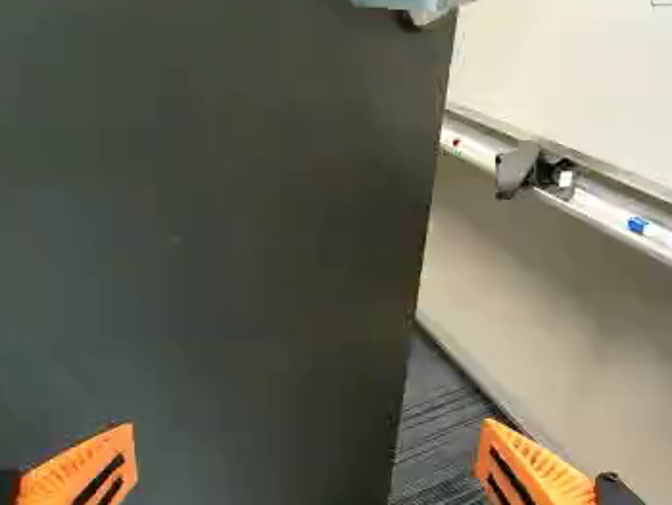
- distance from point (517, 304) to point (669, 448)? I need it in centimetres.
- 42.6 centimetres.
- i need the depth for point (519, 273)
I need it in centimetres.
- 114.8 centimetres.
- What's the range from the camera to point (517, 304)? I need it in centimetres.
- 116.6 centimetres.
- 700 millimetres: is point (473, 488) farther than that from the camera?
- Yes.
